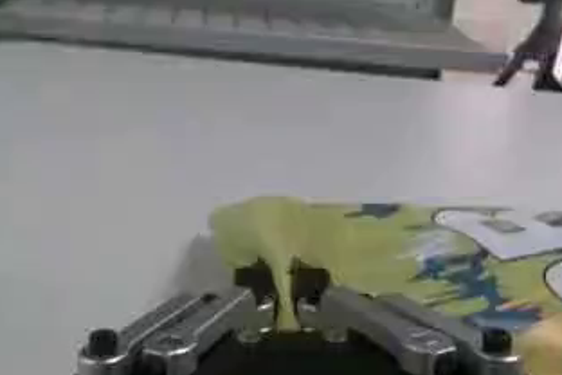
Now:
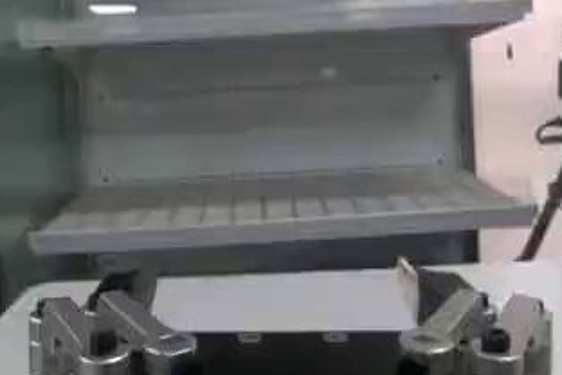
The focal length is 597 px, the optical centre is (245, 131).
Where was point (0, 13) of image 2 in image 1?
out of view
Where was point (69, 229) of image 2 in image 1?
[32, 10]
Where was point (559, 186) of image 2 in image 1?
[527, 47]
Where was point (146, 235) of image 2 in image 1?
[115, 27]
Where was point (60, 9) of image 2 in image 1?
out of view
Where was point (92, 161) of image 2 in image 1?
out of view
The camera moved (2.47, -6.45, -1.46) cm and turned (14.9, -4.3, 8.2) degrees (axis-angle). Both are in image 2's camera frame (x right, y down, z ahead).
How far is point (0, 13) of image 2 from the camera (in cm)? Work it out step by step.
In image 1: out of view, so can't triangulate
Estimated depth ≈ 101.1 cm
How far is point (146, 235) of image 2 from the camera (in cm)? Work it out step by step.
In image 1: (115, 27)
Lens distortion: small
Corrected for the turn = (115, 27) rotated by (-14.9, 4.3, -8.2) degrees = (160, 199)
Shift in y = 199 - 235 = -36 px
Pixels from centre = 199 - 131 = 68 px
Depth = (focal length × move down - pixels from centre × move ahead) / shift = (597 × (-6.45) - 68 × (-1.46)) / (-36) = (-3850.65 - (-99.28)) / (-36) = -3751.37 / (-36) = 104.2 cm
